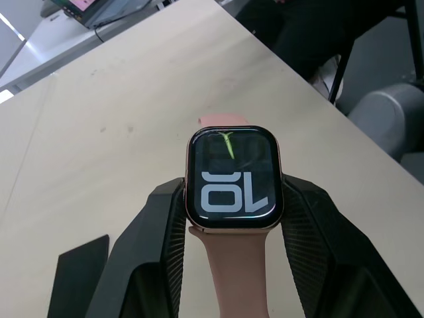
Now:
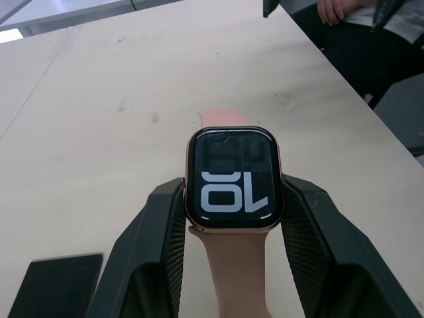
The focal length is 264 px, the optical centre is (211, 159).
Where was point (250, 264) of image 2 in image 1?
moved
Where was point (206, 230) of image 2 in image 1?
on the gripper
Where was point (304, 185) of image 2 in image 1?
on the gripper
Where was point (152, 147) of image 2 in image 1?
[135, 153]
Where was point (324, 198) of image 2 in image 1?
on the gripper
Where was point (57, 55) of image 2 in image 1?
[44, 101]
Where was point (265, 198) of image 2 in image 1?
moved
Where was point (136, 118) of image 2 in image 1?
[118, 134]
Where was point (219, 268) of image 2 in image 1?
on the gripper
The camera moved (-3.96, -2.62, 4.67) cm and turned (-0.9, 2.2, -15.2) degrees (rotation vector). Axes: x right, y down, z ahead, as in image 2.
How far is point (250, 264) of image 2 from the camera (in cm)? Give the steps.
Match in image 1: it moved, so can't triangulate
Estimated depth ≈ 8.9 cm
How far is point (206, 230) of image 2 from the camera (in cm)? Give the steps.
Match in image 1: it moves with the camera, so can't triangulate
Estimated depth ≈ 8.6 cm
